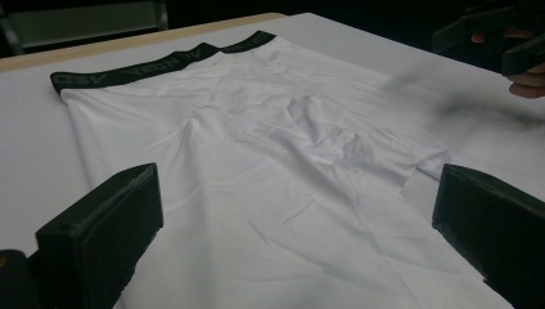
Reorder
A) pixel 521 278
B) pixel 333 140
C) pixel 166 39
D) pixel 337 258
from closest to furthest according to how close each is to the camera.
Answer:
1. pixel 521 278
2. pixel 337 258
3. pixel 333 140
4. pixel 166 39

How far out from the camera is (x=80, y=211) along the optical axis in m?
0.055

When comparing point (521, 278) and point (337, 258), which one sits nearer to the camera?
point (521, 278)

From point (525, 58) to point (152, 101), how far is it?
34.5cm

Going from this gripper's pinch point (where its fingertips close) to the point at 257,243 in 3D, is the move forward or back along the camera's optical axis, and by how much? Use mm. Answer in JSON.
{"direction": "forward", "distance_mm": 63}

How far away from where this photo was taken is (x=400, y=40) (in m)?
0.617

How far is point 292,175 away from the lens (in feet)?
0.738

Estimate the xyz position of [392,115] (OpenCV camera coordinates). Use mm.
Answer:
(140, -45, 320)

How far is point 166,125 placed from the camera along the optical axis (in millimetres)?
259

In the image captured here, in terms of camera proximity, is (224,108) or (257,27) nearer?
(224,108)

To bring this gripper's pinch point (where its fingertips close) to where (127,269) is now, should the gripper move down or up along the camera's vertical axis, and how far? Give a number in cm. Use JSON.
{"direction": "down", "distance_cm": 2.0}

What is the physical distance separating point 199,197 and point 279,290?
0.274 feet

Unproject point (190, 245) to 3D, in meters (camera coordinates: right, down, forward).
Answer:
(-0.049, 0.055, 0.169)

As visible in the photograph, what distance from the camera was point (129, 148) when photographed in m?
0.229

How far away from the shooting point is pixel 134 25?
154.9cm

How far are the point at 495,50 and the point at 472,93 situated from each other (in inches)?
4.03

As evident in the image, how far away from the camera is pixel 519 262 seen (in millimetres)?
67

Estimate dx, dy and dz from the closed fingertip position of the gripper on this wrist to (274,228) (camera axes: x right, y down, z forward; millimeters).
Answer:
(-8, 43, 73)

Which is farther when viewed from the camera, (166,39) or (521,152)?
(166,39)

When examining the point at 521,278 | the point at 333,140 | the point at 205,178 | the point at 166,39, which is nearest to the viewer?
the point at 521,278

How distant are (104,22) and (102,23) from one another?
1.5 centimetres

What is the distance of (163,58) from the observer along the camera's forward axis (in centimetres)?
35.4

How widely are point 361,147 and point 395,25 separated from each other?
1.631ft

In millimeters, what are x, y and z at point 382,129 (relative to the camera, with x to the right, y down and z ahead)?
(117, -26, 292)

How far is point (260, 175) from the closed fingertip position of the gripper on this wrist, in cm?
11.1

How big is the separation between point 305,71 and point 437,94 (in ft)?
0.608

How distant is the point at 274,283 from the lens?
0.157 m
